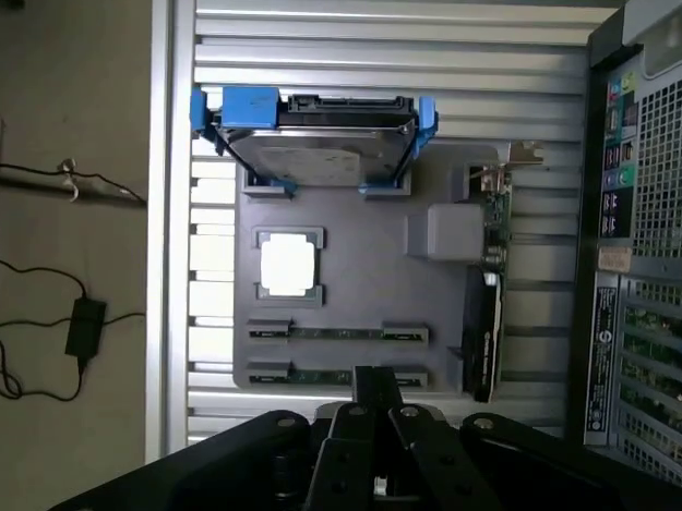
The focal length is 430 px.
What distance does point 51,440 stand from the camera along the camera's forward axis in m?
1.26

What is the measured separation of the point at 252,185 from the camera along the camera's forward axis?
32.7 cm

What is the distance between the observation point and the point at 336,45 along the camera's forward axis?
14.29 inches

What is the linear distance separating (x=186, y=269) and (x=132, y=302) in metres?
0.99

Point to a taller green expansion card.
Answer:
(489, 275)

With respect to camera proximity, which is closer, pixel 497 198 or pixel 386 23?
pixel 497 198

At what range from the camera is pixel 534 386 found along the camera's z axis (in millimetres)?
366

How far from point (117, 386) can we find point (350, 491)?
4.562ft

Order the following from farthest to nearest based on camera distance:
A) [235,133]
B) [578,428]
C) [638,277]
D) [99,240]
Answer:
[99,240] > [578,428] > [638,277] > [235,133]

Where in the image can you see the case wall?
(635, 263)

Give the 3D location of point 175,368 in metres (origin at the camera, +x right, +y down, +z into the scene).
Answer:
(-0.144, 0.099, 0.371)

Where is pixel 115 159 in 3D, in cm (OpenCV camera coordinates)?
(-66.6, -28.3, 125.5)

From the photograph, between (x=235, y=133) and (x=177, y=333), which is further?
(x=177, y=333)

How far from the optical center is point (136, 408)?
4.097 ft

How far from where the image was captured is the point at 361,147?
22.9 centimetres

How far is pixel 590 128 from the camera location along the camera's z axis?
1.109 ft

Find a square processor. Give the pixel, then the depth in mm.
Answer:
(289, 263), 343 mm

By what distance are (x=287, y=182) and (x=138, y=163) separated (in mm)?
1092

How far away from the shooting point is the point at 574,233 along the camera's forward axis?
0.36 m

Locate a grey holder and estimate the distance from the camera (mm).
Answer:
(363, 286), 355 mm

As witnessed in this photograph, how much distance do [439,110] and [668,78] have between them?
0.15 m
